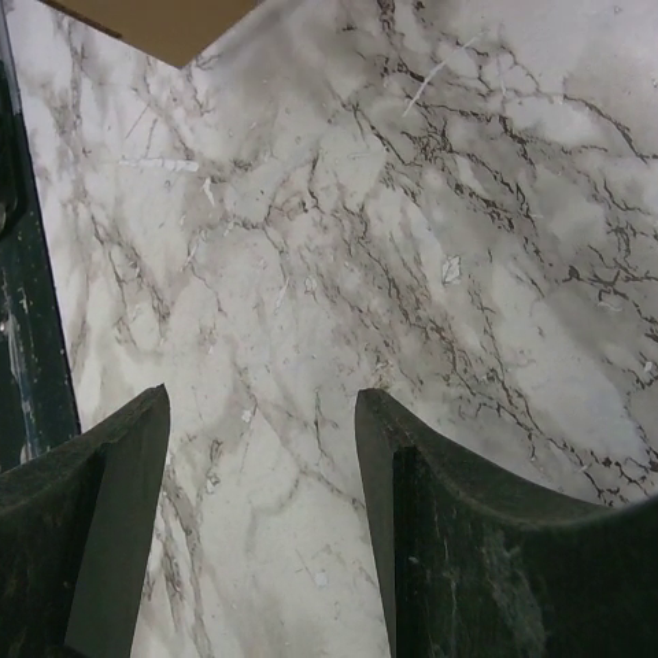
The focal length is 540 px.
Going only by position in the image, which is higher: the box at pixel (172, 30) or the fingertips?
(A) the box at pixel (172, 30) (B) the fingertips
A

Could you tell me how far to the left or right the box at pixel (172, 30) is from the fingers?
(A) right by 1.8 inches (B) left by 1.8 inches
B

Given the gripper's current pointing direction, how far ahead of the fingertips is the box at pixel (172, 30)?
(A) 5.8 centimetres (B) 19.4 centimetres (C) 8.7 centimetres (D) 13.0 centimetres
B

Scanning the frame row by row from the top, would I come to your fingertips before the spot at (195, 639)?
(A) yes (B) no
A

